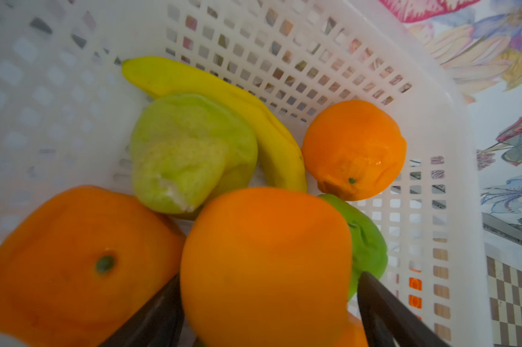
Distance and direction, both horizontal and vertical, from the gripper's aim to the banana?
Shift 68 mm to the left and 82 mm up.
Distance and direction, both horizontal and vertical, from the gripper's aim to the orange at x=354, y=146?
Shift 56 mm to the right and 42 mm up.
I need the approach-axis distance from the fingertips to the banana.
Approximately 74 mm.
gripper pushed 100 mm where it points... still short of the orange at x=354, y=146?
No.
